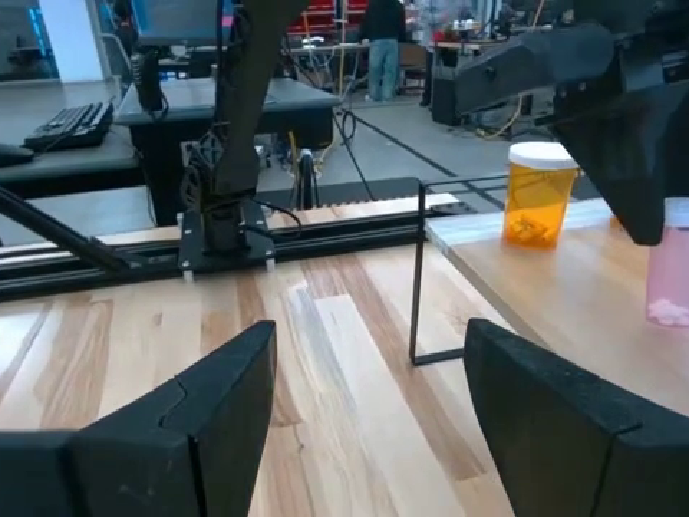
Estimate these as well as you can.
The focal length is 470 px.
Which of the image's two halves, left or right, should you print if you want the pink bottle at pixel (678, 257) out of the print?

Left

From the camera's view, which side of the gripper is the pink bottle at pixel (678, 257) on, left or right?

Right

